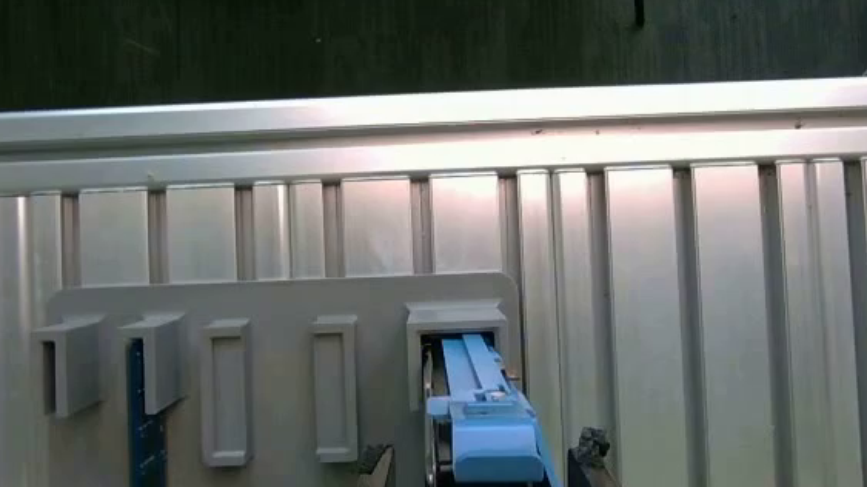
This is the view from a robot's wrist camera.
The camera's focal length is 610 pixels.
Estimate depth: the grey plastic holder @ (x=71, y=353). roughly 24.5 cm
